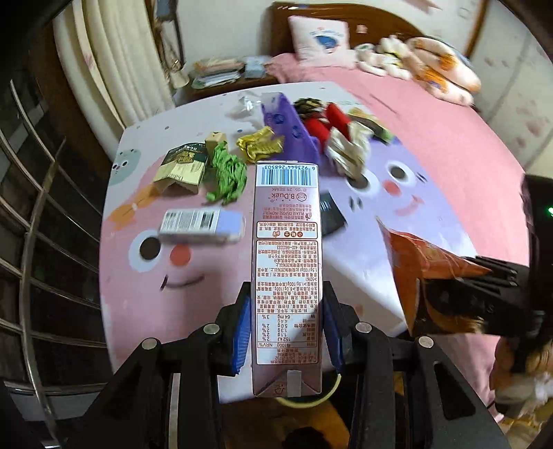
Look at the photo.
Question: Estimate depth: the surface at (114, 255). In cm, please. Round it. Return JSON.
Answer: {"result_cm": 21}

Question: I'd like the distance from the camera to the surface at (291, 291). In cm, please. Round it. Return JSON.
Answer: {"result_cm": 10}

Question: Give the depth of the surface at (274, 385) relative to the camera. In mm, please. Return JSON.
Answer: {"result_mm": 87}

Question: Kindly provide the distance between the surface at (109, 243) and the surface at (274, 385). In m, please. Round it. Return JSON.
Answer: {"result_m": 0.28}

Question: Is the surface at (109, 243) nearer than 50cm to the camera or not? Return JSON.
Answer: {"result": true}

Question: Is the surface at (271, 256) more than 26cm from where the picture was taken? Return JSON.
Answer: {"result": false}

